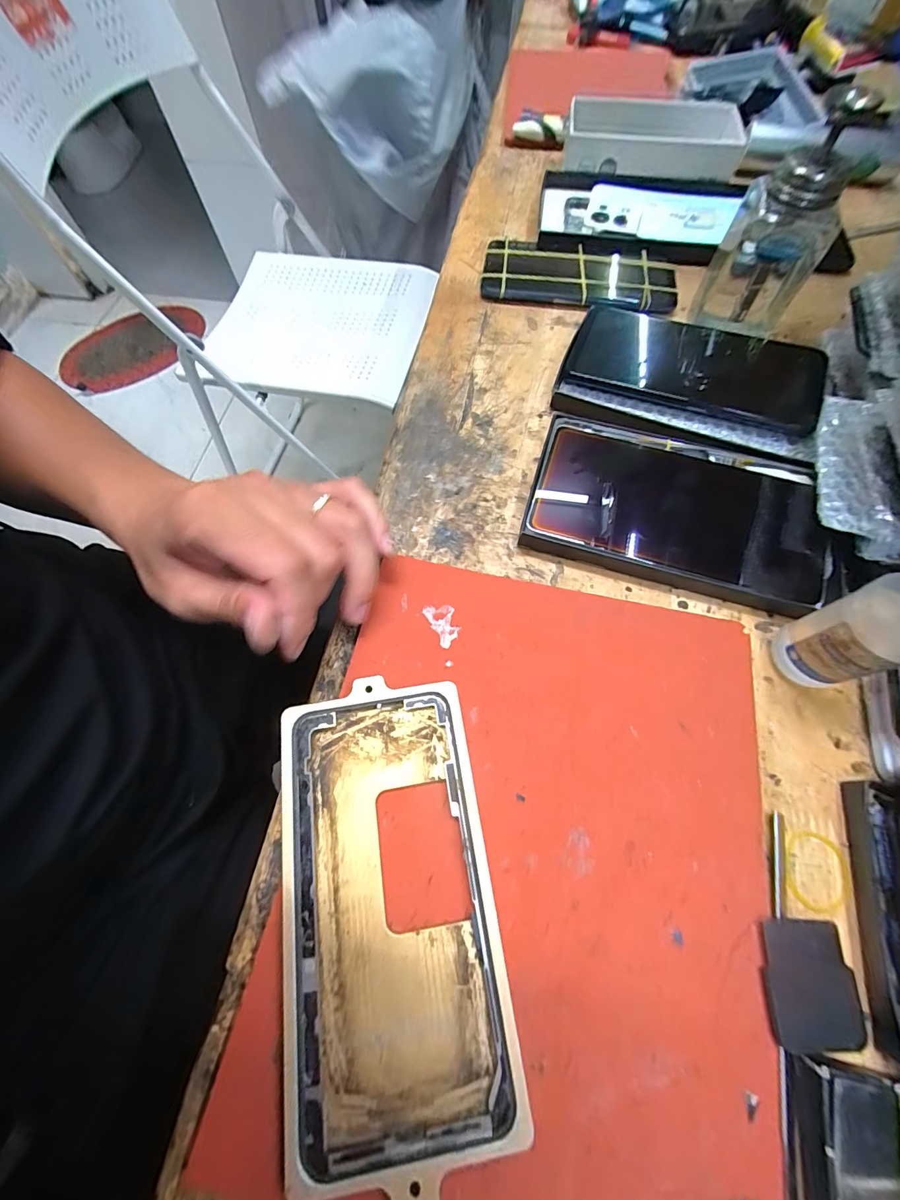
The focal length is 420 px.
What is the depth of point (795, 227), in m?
0.250
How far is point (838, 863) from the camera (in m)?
0.184
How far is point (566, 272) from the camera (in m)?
0.349
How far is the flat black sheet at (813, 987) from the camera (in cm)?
16.5
